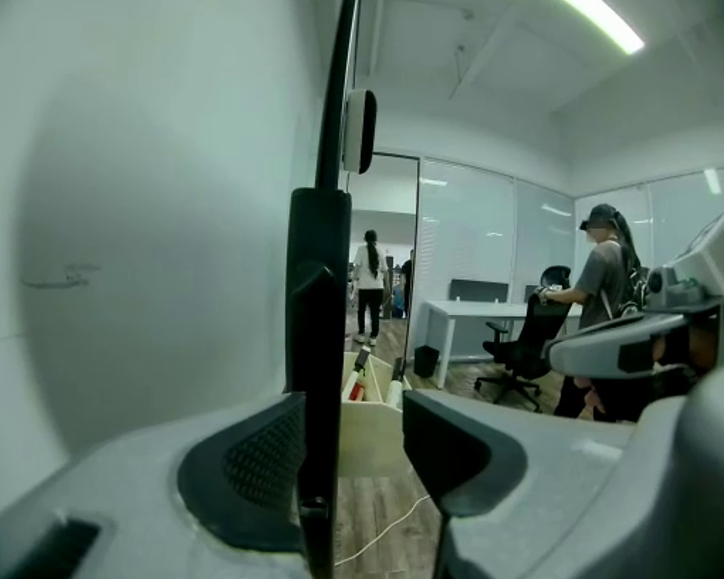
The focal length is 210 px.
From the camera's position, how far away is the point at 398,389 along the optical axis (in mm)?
263

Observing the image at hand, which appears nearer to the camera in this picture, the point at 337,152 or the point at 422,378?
the point at 337,152

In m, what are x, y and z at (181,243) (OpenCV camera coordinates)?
(-0.470, -0.121, 0.450)

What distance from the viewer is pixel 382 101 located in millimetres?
2017

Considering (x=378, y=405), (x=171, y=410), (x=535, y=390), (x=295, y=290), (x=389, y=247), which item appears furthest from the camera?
(x=389, y=247)

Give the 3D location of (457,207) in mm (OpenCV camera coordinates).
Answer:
(1094, -932, 2253)

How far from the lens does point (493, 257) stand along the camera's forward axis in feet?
7.695

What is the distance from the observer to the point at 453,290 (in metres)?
2.346

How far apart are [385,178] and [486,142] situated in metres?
1.377

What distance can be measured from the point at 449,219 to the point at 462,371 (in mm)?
1728

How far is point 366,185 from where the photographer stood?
2.374m

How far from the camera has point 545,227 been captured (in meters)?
2.343

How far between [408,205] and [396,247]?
0.545 metres

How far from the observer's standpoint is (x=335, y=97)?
0.437 feet

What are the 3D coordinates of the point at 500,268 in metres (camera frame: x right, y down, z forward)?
(1.691, -0.253, 2.366)

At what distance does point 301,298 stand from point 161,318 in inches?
21.36

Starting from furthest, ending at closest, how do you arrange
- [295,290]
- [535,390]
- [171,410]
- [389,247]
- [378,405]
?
[389,247], [535,390], [171,410], [378,405], [295,290]

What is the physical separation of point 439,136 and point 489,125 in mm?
790

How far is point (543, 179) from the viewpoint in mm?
2248

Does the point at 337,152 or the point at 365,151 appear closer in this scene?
the point at 337,152

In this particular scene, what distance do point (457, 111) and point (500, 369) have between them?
320.7 centimetres

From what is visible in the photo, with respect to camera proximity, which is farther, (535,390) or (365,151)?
(535,390)

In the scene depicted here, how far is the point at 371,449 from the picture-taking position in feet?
0.621
